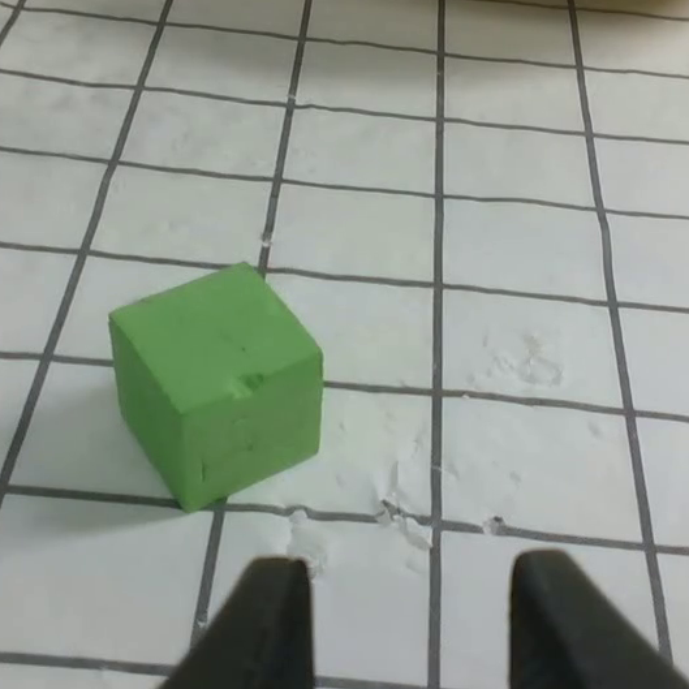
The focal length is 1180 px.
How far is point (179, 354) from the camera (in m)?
0.246
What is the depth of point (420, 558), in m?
0.258
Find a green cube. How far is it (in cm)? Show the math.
Position in the image: (218, 380)
Edge pixels: (173, 286), (268, 477)
Span in the image = sqrt((268 - 173)^2 + (477 - 286)^2) = 213 px
Actual span: about 4.8 cm
Distance from the camera = focal length * actual span / span in the image = 1180 * 4.8 / 213 = 26.6 cm
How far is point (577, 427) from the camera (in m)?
0.289
